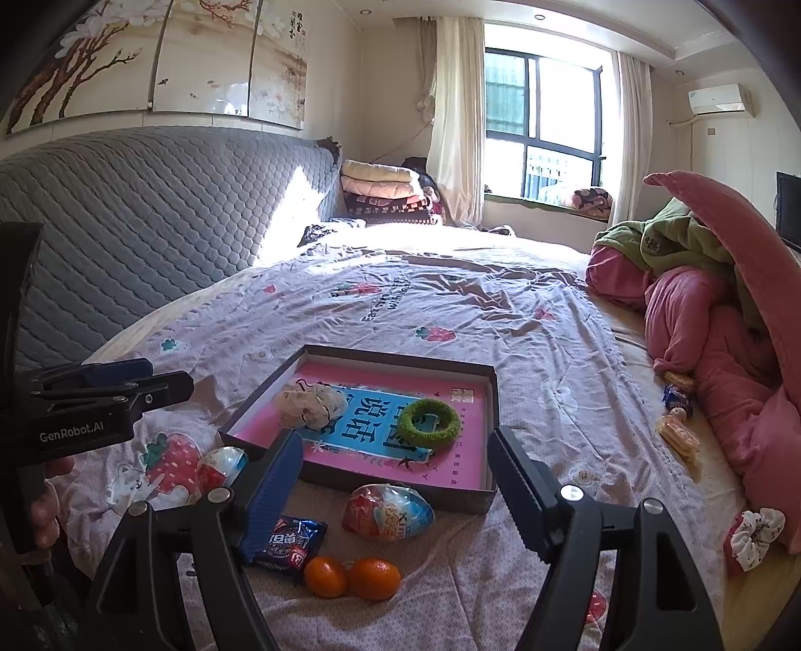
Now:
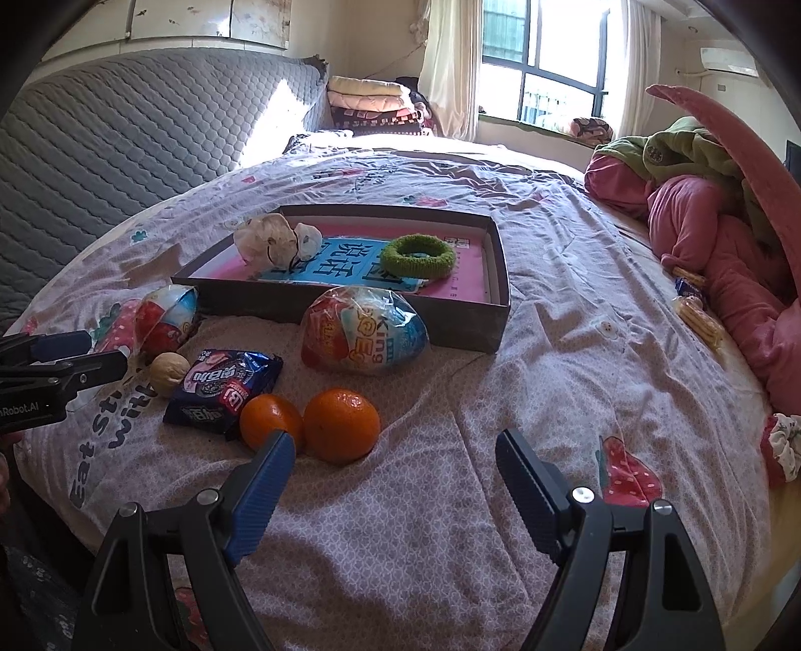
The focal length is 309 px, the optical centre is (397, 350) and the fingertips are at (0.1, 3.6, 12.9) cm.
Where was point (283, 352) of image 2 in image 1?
[326, 518]
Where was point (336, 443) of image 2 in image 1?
[372, 592]
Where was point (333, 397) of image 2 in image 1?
[370, 565]
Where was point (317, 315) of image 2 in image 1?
[356, 508]
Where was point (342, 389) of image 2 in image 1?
[375, 558]
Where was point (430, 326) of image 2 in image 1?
[436, 506]
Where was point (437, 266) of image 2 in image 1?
[444, 439]
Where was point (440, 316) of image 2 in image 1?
[443, 497]
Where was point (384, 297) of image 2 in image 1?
[403, 495]
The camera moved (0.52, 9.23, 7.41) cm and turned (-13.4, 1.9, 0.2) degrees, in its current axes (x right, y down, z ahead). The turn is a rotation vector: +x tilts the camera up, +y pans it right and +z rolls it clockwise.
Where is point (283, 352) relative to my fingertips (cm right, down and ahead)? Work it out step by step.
Match in image 1: (326, 518)
Lens distortion: too large to triangulate
Depth by eye ≈ 20.7 cm
Right of the camera ≈ -8.0 cm
Down from the camera ≈ 0.2 cm
Offset = (right, down, depth) - fingertips = (-8.0, 0.2, 20.7) - (0.1, 3.6, 12.9) = (-8.1, -3.4, 7.8) cm
Between the fingers? no
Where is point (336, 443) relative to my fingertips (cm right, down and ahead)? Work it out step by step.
Match in image 1: (372, 592)
Lens distortion: too large to triangulate
Depth by eye ≈ 14.5 cm
Right of the camera ≈ -3.0 cm
Down from the camera ≈ 4.6 cm
Offset = (right, down, depth) - fingertips = (-3.0, 4.6, 14.5) - (0.1, 3.6, 12.9) = (-3.1, 1.0, 1.6) cm
Between the fingers? maybe
